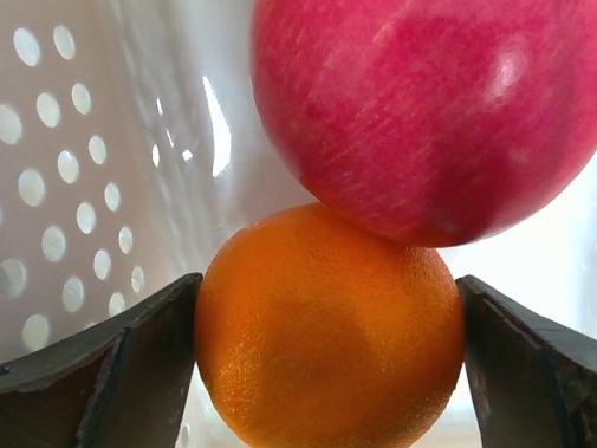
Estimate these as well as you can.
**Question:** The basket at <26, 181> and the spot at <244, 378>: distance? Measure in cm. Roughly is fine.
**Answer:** about 7 cm

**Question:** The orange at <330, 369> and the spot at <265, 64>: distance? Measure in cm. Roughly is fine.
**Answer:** about 7 cm

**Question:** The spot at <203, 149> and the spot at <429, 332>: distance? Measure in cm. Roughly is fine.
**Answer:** about 9 cm

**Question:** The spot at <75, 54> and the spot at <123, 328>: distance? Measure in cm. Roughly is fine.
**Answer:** about 8 cm

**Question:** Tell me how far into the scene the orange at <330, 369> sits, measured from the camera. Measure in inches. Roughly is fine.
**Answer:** about 4 in

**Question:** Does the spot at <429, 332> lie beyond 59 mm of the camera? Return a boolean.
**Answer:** true

